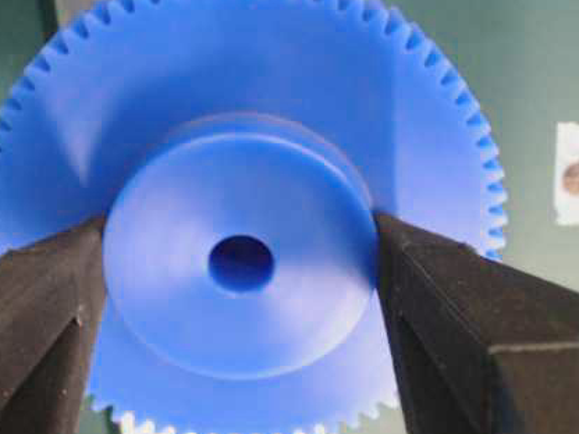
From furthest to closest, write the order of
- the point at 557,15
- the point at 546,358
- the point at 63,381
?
the point at 557,15, the point at 63,381, the point at 546,358

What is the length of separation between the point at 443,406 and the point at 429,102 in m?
0.060

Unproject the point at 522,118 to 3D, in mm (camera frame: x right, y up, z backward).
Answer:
(70, 29, -267)

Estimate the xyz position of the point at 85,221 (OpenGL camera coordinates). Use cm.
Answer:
(-3.8, -0.1, -16.3)

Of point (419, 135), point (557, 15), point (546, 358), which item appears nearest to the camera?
point (546, 358)

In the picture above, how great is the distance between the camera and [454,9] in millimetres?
253

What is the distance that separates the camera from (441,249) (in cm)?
14.1

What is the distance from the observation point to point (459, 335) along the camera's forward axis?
4.15 inches

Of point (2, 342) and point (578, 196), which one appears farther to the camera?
point (578, 196)

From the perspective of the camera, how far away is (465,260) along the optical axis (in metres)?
0.134

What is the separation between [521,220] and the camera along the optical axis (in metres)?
0.282

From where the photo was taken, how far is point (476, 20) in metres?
0.255

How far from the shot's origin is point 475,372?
9.9 centimetres

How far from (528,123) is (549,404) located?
0.191 m

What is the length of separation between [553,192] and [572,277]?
0.104ft

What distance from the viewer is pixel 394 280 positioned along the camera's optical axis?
150mm

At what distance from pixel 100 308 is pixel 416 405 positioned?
5.8 centimetres

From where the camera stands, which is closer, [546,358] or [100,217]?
[546,358]

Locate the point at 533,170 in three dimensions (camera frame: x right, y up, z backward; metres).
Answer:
(0.075, 0.014, -0.275)

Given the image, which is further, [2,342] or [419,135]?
[419,135]

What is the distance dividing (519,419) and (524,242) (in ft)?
0.678

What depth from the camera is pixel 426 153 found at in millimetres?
162

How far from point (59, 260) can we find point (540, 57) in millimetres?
173
